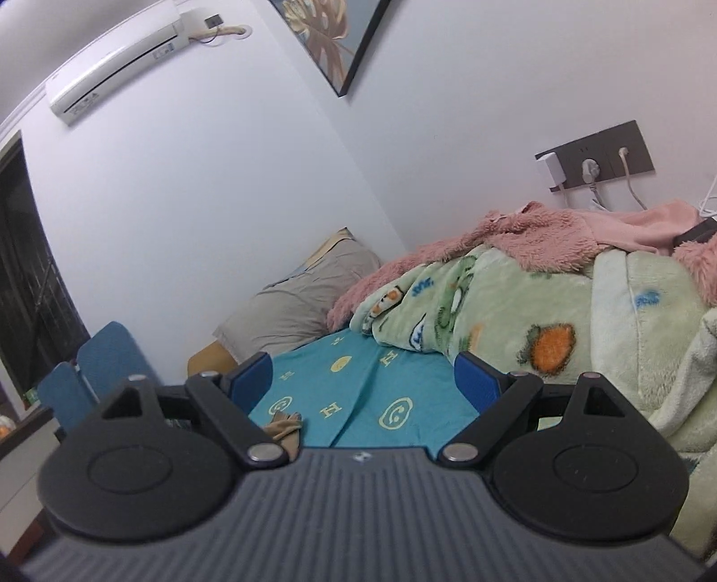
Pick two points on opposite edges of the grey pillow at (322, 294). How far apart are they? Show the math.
True size ~ 68.3 cm
Edge pixels: (230, 353), (378, 259)
Apparent size = sqrt((378 - 230)**2 + (353 - 259)**2) = 175 px
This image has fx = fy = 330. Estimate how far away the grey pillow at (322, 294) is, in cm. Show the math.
Distance = focal length * true size / apparent size = 330 * 68.3 / 175 = 128.8 cm
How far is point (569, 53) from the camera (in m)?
0.372
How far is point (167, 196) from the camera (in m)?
1.270
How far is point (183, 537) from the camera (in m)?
0.031
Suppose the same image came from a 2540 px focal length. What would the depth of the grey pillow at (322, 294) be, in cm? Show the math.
Distance = focal length * true size / apparent size = 2540 * 68.3 / 175 = 991.3 cm
